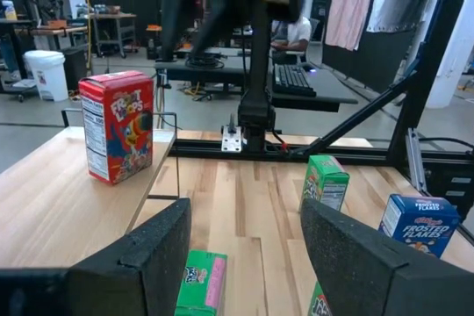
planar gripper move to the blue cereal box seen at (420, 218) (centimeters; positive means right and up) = (24.6, -13.8)
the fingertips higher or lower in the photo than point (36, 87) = lower
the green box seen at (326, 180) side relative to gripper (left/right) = right
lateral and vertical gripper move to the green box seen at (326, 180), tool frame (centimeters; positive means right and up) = (15.2, -12.3)
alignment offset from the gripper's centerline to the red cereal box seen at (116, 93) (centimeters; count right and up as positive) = (-12.2, 2.0)
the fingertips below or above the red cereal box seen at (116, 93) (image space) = below
